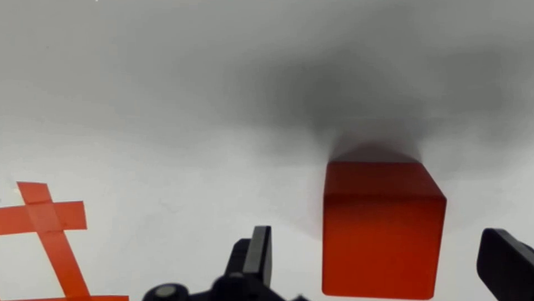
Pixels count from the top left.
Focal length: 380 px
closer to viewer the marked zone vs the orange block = The orange block
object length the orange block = 7.6 cm
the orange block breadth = 4.9 cm
